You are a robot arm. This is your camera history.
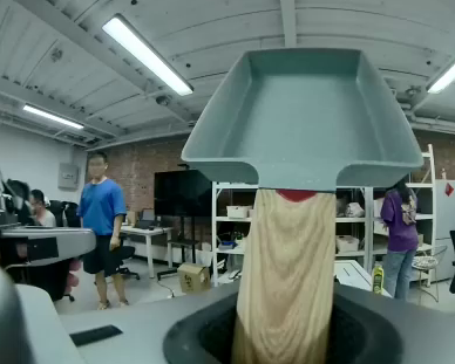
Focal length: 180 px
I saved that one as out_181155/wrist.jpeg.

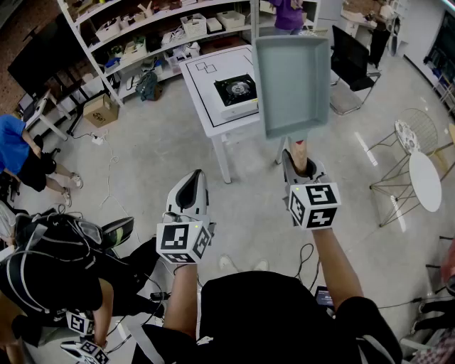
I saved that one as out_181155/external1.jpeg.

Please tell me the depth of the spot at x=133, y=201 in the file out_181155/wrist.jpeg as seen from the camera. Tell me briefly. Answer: It's 4.06 m away.
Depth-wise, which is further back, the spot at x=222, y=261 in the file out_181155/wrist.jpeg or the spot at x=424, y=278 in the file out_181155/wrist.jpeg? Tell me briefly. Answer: The spot at x=222, y=261 in the file out_181155/wrist.jpeg is the farther one.
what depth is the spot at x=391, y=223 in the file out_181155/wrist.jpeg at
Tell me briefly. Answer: The spot at x=391, y=223 in the file out_181155/wrist.jpeg sits about 1.14 m away.
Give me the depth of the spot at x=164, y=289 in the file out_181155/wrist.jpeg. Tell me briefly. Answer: Its depth is about 2.34 m.
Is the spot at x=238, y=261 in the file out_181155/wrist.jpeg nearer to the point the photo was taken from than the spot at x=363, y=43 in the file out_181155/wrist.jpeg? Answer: no
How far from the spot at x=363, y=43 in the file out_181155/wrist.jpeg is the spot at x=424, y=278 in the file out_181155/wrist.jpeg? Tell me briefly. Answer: My estimate is 3.06 m.
